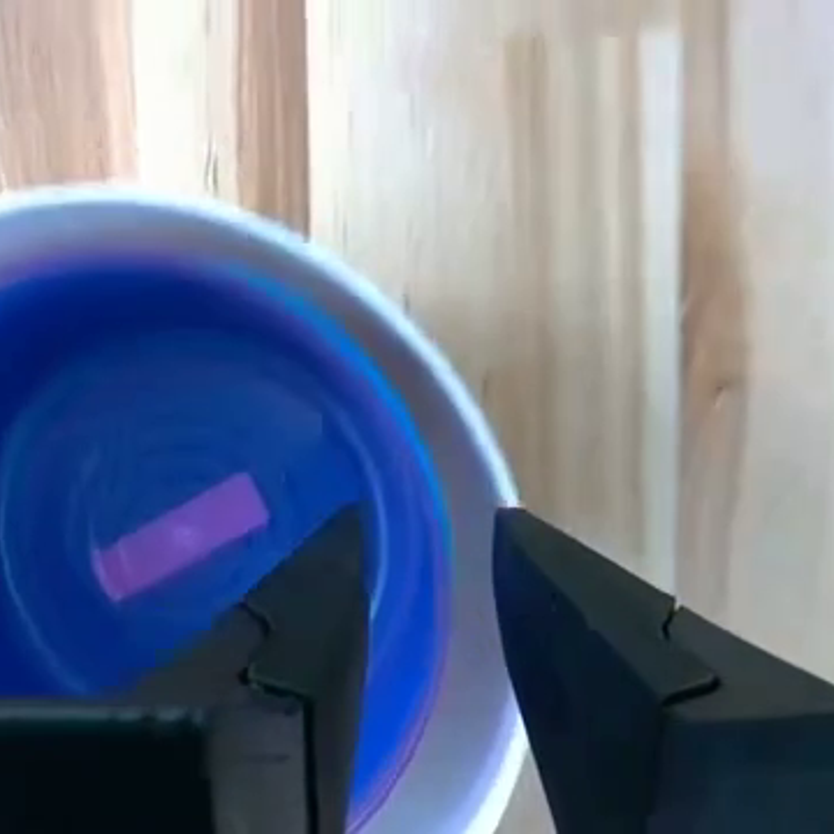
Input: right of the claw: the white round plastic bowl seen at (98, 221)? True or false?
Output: False.
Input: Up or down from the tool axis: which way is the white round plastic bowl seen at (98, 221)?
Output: Up.
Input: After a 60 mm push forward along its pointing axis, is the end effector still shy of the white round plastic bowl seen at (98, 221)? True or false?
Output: False.
